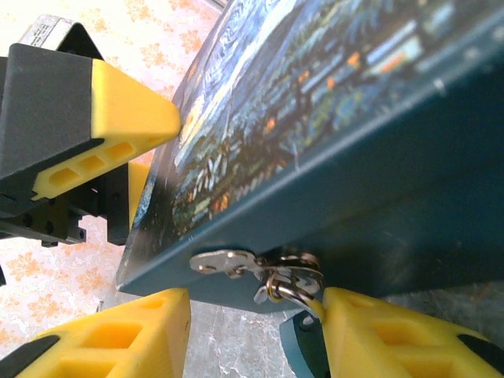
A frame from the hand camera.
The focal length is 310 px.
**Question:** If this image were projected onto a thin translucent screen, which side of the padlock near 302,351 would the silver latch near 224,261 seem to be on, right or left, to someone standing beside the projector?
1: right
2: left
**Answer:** 2

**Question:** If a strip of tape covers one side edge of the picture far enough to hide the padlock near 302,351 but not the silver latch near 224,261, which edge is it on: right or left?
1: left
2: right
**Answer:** 2

